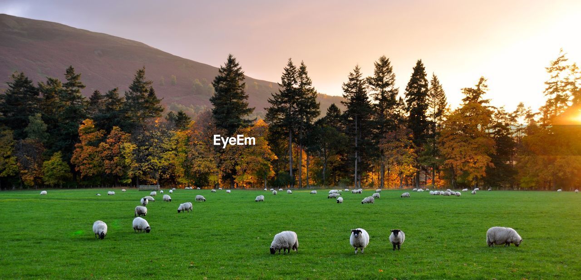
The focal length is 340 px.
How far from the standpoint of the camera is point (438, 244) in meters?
15.8

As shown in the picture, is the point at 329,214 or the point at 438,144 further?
the point at 438,144

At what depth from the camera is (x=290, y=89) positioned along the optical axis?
76938 millimetres

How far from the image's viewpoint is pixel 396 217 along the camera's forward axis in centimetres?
2456

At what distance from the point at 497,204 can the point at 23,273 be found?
35705 millimetres

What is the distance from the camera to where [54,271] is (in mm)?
12664

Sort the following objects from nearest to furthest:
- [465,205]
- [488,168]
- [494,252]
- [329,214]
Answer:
1. [494,252]
2. [329,214]
3. [465,205]
4. [488,168]

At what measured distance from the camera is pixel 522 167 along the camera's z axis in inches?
2677

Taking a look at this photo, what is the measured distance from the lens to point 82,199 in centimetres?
4353

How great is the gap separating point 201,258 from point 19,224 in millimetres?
17802

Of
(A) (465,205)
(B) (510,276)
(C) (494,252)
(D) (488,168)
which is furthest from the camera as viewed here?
(D) (488,168)

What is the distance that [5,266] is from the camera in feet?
44.2

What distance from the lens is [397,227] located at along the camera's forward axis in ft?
67.6

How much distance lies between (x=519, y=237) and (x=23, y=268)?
20585mm

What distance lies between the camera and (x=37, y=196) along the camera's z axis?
50.1 m

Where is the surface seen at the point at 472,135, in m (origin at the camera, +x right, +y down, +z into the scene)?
(35.78, -0.89, 66.44)

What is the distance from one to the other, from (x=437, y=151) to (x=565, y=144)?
72.7 feet

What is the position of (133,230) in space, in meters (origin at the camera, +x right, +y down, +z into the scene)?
(-9.83, 5.66, 21.20)

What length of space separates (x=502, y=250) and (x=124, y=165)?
8061cm

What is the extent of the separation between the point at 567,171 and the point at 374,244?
2493 inches

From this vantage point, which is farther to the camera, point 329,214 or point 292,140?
point 292,140

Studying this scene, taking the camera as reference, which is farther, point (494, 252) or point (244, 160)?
point (244, 160)

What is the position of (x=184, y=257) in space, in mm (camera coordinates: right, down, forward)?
(-4497, 4969, 14359)
